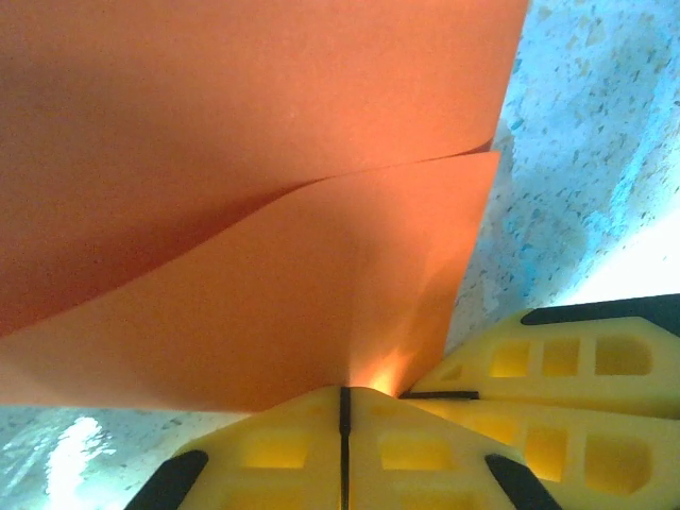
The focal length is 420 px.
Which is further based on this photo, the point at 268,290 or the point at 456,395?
the point at 456,395

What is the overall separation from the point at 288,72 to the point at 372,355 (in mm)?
61

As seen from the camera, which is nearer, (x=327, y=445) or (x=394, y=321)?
(x=327, y=445)

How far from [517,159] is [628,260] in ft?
0.30

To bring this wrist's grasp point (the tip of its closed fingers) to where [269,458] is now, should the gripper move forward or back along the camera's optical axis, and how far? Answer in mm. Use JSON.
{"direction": "back", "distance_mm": 22}

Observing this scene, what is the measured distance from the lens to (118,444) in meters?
0.07

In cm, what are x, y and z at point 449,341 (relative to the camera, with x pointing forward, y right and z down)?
(10.9, 2.9, 2.3)

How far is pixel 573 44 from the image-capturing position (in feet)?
0.26

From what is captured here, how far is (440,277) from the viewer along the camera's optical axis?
0.291 feet

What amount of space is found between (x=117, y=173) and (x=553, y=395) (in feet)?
0.29

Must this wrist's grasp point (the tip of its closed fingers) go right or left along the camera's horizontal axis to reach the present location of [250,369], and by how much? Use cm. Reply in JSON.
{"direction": "left", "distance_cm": 1.7}

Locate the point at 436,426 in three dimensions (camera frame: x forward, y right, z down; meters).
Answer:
(0.070, 0.016, 0.029)

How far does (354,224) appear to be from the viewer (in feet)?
0.22

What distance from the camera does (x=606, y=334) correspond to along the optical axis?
0.09 metres

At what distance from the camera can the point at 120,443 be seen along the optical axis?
0.07m

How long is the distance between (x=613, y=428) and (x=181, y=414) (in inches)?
3.03

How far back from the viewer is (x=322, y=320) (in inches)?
2.97

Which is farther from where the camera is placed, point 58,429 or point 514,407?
point 514,407

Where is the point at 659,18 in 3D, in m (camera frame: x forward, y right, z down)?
(0.088, 0.068, -0.051)

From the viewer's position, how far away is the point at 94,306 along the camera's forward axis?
0.05 metres

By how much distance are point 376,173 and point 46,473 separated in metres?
0.07

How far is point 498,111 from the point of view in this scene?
0.225 feet

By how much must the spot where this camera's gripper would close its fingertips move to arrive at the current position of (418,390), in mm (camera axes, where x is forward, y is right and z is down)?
(12, 19, 1)

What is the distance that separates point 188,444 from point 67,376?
21 mm

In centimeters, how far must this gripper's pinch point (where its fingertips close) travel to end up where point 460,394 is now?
2.8
